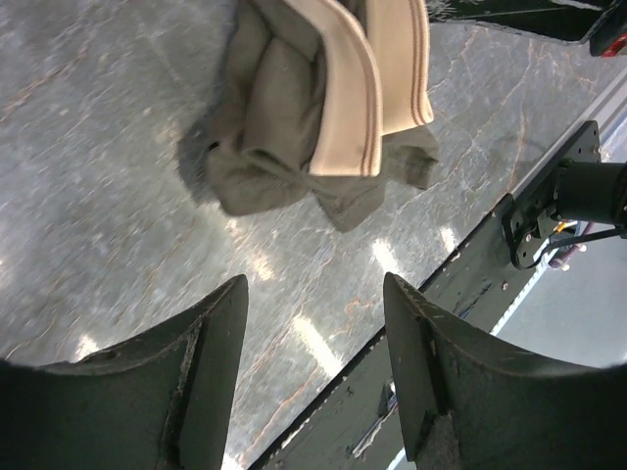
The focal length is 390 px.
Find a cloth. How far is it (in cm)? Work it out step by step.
Position in the image: (279, 119)
Edge pixels: (226, 96), (415, 124)
Apparent span = √((415 − 226)² + (124 − 96)²) = 191 px
Actual span ≈ 9.6 cm
Distance = focal length × actual span / apparent span = 390 × 9.6 / 191 = 19.6 cm
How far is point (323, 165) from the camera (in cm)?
19.1
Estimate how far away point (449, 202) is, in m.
0.330
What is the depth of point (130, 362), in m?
0.069
